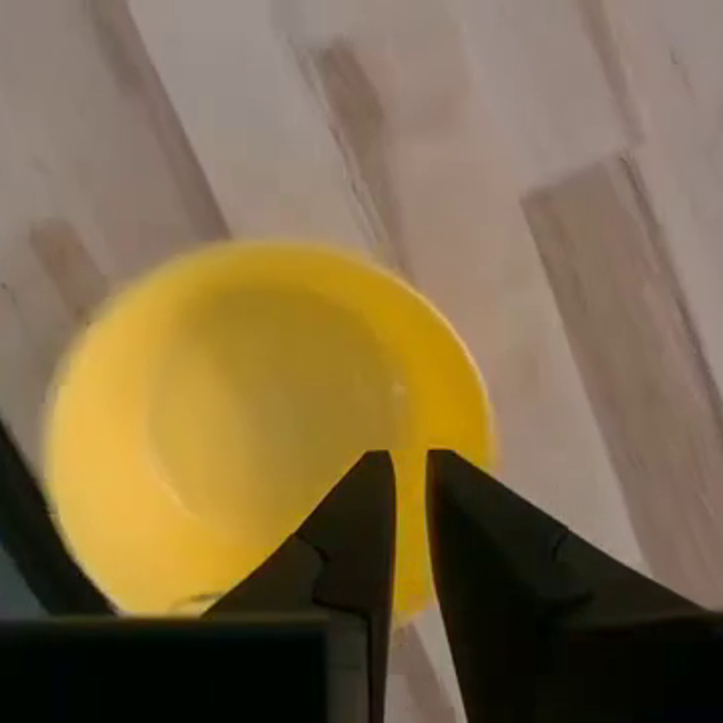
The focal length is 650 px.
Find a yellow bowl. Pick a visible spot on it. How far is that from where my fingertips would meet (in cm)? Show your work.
Where the fingertips would meet: at (410, 475), depth: about 10.9 cm
Yellow bowl: at (244, 410), depth: about 21.9 cm
Forward = object depth - fingertip depth = 21.9 - 10.9 = 11.0 cm
Right of the fingertips: about -4.5 cm
Down from the fingertips: about -0.3 cm
Distance = sqrt(forward^2 + right^2 + down^2) = sqrt(11.0^2 + (-4.5)^2 + (-0.3)^2) = 11.9 cm
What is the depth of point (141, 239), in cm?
20.8
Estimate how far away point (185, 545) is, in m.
0.214
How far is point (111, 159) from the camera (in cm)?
20.3
